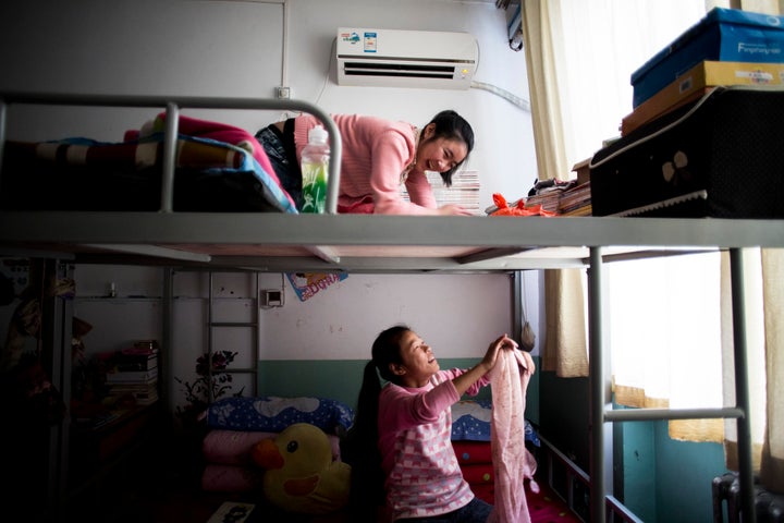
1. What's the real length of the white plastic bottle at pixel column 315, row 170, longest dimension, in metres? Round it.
Estimated 0.24 m.
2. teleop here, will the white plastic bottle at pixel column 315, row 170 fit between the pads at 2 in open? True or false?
False.
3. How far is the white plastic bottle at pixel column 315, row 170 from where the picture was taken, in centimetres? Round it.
The white plastic bottle at pixel column 315, row 170 sits about 131 cm away.
